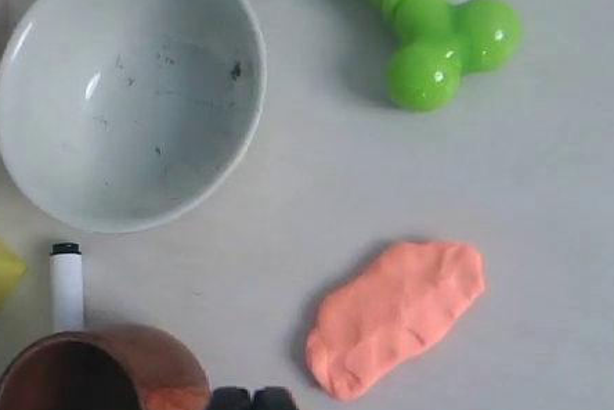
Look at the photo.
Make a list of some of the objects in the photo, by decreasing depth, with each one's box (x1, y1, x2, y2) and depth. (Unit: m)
white marker: [51, 242, 84, 332]; 0.341 m
orange clay piece: [307, 241, 484, 400]; 0.289 m

